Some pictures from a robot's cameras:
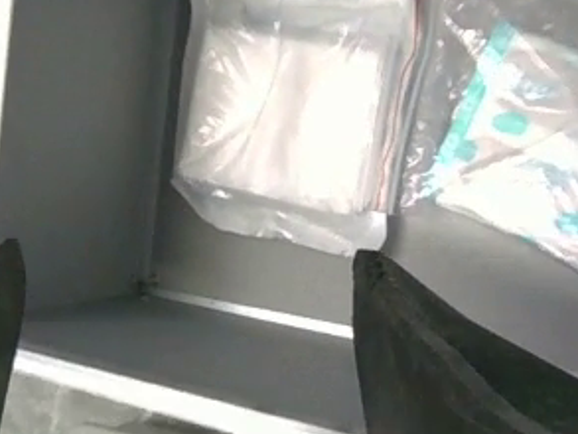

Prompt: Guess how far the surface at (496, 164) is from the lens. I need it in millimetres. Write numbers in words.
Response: two hundred ninety-six millimetres

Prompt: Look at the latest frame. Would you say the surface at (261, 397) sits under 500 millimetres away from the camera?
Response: yes

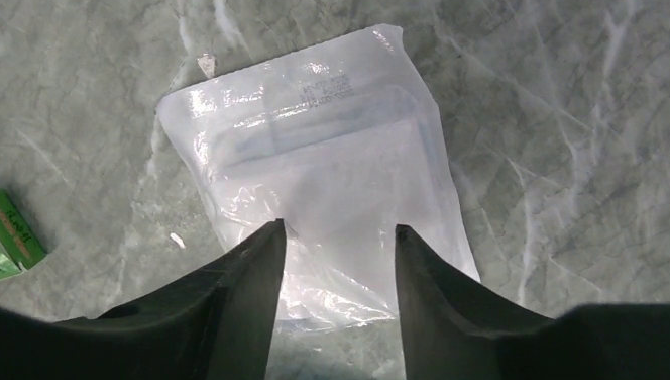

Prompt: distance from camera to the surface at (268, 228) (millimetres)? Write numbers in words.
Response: one hundred thirty-seven millimetres

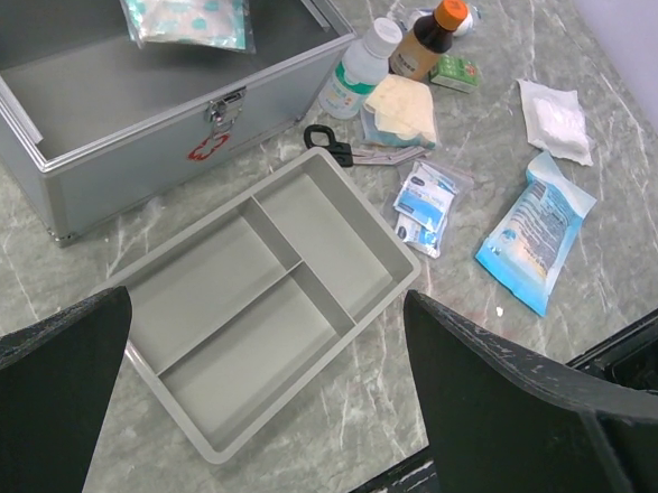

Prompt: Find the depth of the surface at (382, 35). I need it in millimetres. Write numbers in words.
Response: four hundred sixteen millimetres

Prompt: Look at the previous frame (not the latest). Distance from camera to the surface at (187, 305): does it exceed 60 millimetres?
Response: yes

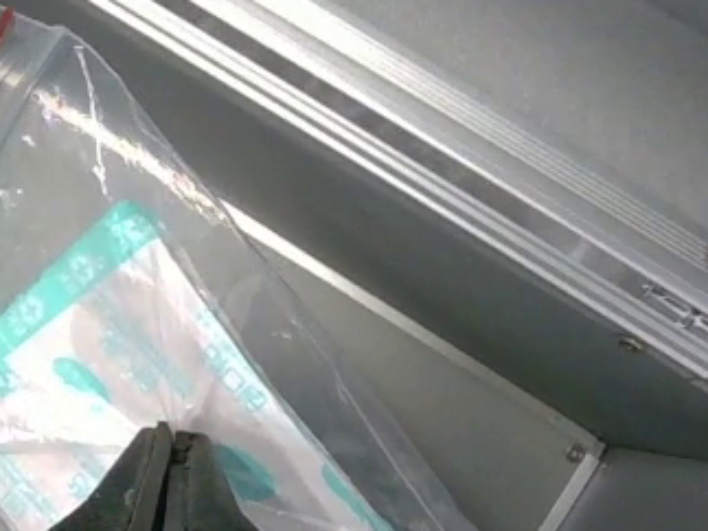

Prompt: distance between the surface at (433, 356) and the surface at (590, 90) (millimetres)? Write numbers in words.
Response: one hundred twenty-eight millimetres

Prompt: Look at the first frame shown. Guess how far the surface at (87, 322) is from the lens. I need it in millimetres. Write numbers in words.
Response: two hundred ninety-three millimetres

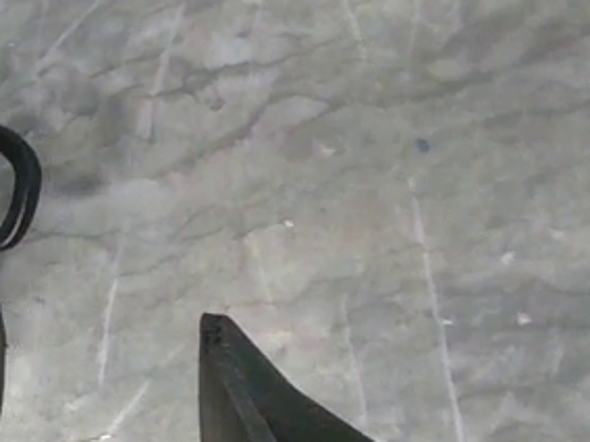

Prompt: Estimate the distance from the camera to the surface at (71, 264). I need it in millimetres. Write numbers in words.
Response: two hundred fifty-nine millimetres

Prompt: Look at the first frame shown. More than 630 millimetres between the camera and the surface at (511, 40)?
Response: no

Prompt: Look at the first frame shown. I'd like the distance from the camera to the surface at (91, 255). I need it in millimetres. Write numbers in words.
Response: three hundred twenty-one millimetres

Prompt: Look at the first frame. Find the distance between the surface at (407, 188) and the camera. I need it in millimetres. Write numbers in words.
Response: three hundred thirteen millimetres

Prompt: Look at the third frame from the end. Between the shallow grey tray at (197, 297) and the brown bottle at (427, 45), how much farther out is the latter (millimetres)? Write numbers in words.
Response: one hundred twenty-six millimetres

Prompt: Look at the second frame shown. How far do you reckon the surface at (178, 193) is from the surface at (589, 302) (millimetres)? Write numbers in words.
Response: one hundred seventy-two millimetres

